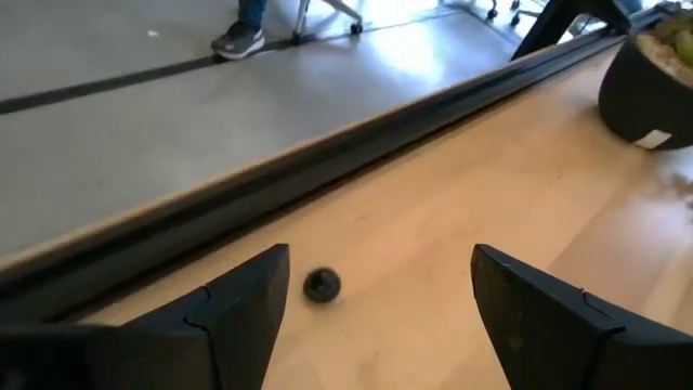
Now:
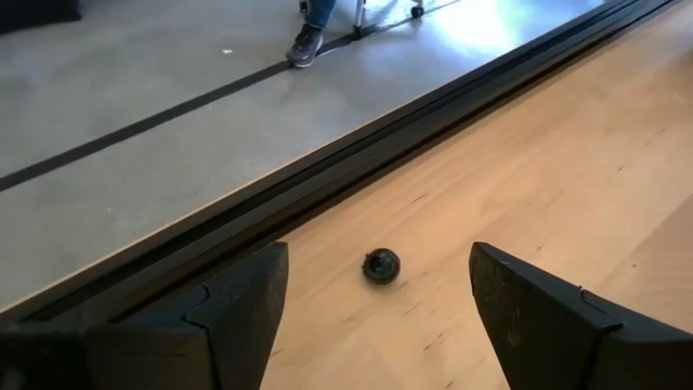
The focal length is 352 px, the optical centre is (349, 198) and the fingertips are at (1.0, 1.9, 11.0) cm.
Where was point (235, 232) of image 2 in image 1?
[170, 244]
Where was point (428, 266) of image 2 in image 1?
[366, 287]
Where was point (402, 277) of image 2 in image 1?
[341, 297]
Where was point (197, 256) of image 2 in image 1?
[125, 267]
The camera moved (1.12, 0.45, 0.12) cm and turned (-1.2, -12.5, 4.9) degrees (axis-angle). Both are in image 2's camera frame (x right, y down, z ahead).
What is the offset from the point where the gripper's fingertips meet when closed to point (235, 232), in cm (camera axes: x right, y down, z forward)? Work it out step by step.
Match in image 1: (170, 244)
Lens distortion: small
Without the rotation = (170, 244) rotated by (1.2, 12.5, -4.9) degrees = (262, 244)
Disparity in x = 262 − 235 = 27 px
Pixels from centre = 262 − 349 = -87 px
Depth = (focal length × move right − pixels from centre × move ahead) ÷ disparity = (352 × 1.12 − (-87) × 0.12) ÷ 27 = (394.24 − (-10.44)) ÷ 27 = 404.68 ÷ 27 = 15.0 cm
Right of the camera = (x − centre x) × depth ÷ focal length = (235 − 349) × 15.0 ÷ 352 = -4.9 cm
Down from the camera = (y − centre y) × depth ÷ focal length = (232 − 198) × 15.0 ÷ 352 = 1.4 cm
Offset = (right, down, depth) − fingertips = (-4.9, 1.4, 15.0) − (1.0, 1.9, 11.0) = (-5.9, -0.5, 4.0) cm
Is that point where the fingertips would close? no
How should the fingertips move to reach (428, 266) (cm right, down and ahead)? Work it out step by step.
Match in image 1: (366, 287)
Lens distortion: small
Without the rotation = (366, 287) rotated by (1.2, 12.5, -4.9) degrees = (452, 277)
Disparity in x = 452 − 428 = 24 px
Pixels from centre = 452 − 349 = 103 px
Depth = (focal length × move right − pixels from centre × move ahead) ÷ disparity = (352 × 1.12 − 103 × 0.12) ÷ 24 = (394.24 − 12.36) ÷ 24 = 381.88 ÷ 24 = 15.9 cm
Right of the camera = (x − centre x) × depth ÷ focal length = (428 − 349) × 15.9 ÷ 352 = 3.6 cm
Down from the camera = (y − centre y) × depth ÷ focal length = (266 − 198) × 15.9 ÷ 352 = 3.1 cm
Offset = (right, down, depth) − fingertips = (3.6, 3.1, 15.9) − (1.0, 1.9, 11.0) = (2.6, 1.2, 4.9) cm
Is that point where the fingertips would close? no
